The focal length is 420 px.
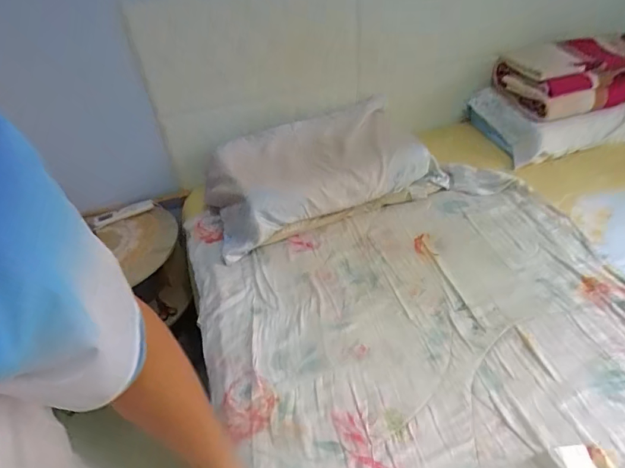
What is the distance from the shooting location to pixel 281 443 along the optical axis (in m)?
0.727

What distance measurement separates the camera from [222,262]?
109.9 centimetres

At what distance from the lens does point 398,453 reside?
0.716 metres

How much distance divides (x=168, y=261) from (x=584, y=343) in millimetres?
1059

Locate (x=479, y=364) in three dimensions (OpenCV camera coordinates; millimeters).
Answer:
(331, 258, 837)

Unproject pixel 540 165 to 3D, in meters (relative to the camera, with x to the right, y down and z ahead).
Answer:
(0.805, -0.240, 1.489)

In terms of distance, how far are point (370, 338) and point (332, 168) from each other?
516 mm

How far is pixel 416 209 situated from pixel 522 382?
592 millimetres

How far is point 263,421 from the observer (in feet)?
2.537

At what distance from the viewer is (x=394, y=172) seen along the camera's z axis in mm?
1228

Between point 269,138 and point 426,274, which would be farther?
point 269,138

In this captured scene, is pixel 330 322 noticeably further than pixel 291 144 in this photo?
No

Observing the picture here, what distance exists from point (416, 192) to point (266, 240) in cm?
47.0

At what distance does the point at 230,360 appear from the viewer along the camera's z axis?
0.904 metres

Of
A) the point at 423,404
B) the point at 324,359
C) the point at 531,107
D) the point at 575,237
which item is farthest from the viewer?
the point at 531,107

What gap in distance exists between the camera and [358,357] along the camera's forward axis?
0.880 meters

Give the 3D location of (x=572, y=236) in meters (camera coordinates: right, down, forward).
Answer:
(0.688, 0.006, 1.118)

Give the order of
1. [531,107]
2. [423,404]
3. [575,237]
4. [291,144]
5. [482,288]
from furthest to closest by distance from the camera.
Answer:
[531,107] > [291,144] > [575,237] > [482,288] > [423,404]

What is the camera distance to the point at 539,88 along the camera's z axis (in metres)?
1.489

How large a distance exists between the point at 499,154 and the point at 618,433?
101.0 cm

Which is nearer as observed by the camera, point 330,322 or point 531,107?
point 330,322

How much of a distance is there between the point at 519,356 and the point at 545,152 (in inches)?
35.33

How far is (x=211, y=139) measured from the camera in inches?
58.56
